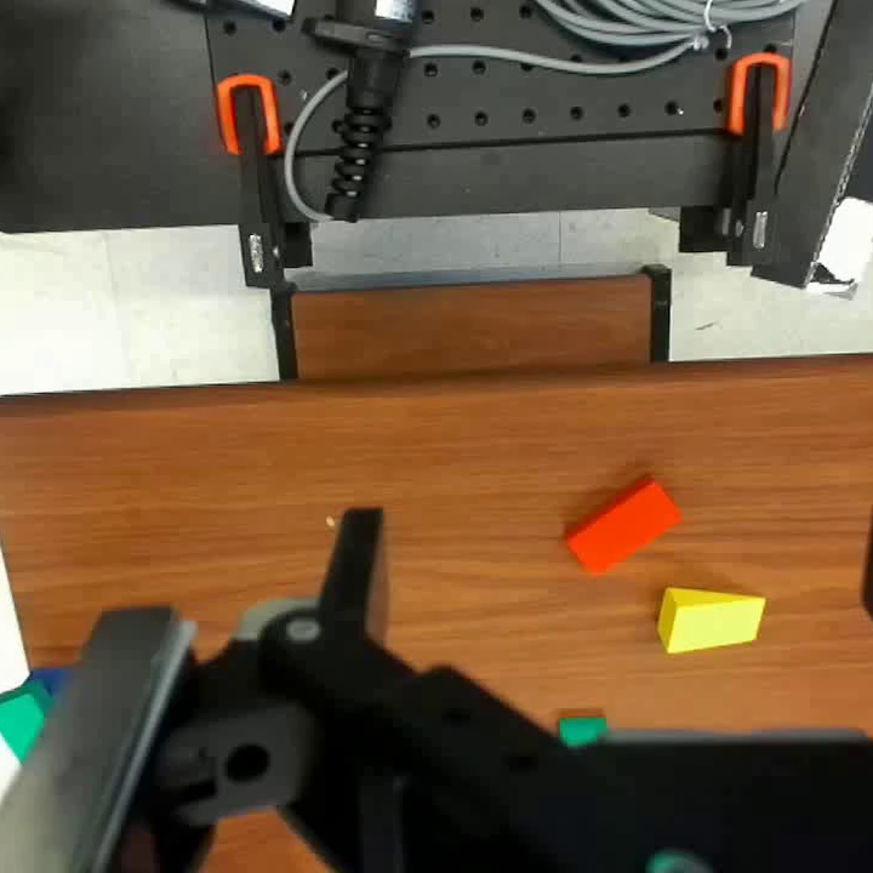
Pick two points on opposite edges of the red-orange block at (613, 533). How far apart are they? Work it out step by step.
Real span ≈ 6.2 cm
Edges: (578, 558), (667, 496)
Span in pixels = √((667 - 578)² + (558 - 496)²) = 108 px
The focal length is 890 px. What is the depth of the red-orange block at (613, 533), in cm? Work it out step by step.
Distance = focal length · real span / span in pixels = 890 · 6.2 / 108 = 51.1 cm
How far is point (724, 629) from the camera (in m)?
0.53
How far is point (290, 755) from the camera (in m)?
0.11
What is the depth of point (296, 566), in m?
0.52
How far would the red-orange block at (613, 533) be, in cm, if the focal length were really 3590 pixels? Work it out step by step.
Distance = focal length · real span / span in pixels = 3590 · 6.2 / 108 = 206.1 cm
